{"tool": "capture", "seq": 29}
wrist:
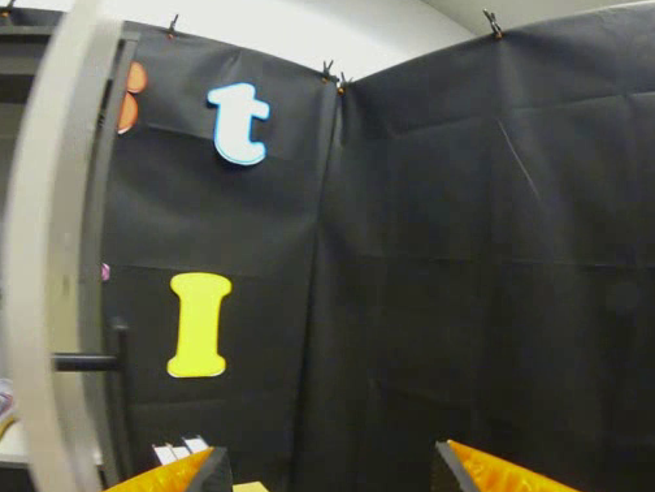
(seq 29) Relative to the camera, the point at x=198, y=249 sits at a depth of 41.2 inches.
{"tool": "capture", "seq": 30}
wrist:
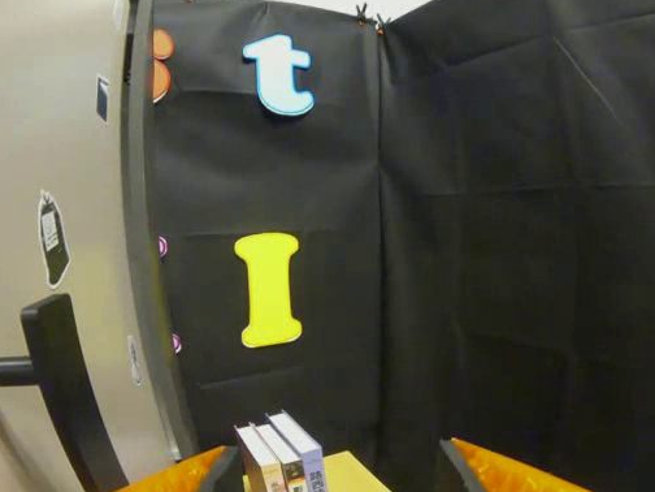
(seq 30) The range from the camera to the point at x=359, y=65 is 45.0 inches.
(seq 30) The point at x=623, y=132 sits 23.1 inches from the camera.
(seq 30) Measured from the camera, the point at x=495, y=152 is 34.0 inches away.
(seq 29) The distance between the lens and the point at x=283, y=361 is 47.1 inches.
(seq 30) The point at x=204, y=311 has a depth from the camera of 37.6 inches.
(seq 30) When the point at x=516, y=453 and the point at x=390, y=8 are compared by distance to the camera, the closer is the point at x=516, y=453.
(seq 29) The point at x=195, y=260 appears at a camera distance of 41.0 inches.
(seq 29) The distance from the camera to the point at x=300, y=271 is 48.7 inches.
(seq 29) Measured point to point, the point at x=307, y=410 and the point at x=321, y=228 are 25.0 inches apart.
